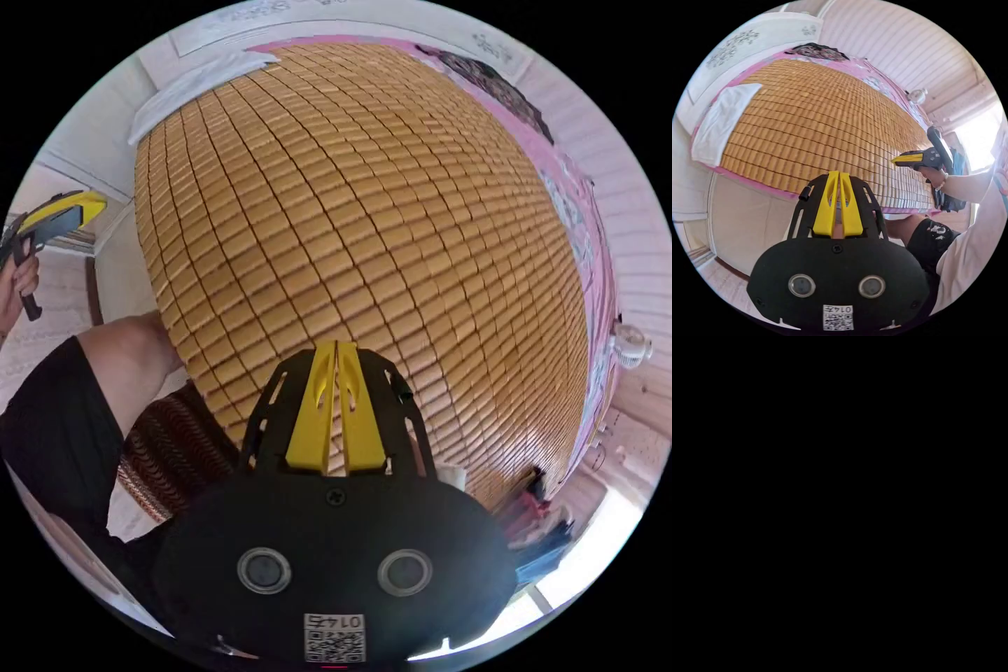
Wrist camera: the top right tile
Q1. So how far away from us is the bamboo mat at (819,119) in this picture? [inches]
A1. About 14.4in.

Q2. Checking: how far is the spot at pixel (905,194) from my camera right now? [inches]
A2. 17.9in.

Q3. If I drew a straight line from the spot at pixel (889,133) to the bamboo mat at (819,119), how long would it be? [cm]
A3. About 42.6cm.

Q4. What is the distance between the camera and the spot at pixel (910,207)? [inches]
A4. 17.8in.

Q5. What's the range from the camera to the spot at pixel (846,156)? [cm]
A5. Its depth is about 37.0cm.

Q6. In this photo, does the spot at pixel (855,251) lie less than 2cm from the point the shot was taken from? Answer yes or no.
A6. no

